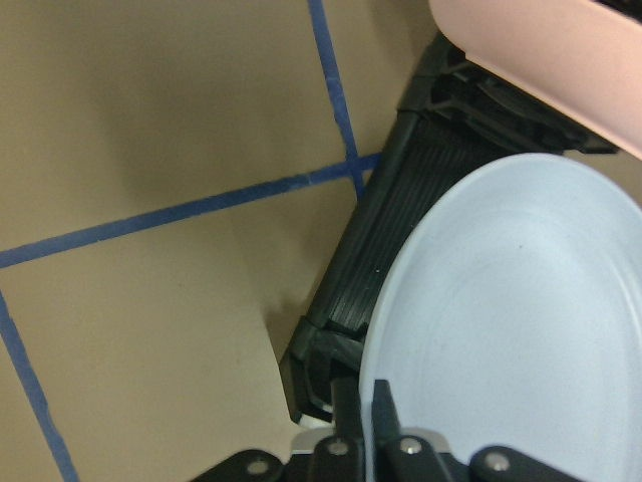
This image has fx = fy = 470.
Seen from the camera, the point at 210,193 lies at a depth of 296 mm.
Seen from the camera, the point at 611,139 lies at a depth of 213 mm.
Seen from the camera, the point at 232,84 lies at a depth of 290 mm.
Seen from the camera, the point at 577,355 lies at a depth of 210 mm.
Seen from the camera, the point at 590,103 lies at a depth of 202 mm.
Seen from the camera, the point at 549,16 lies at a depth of 182 mm.
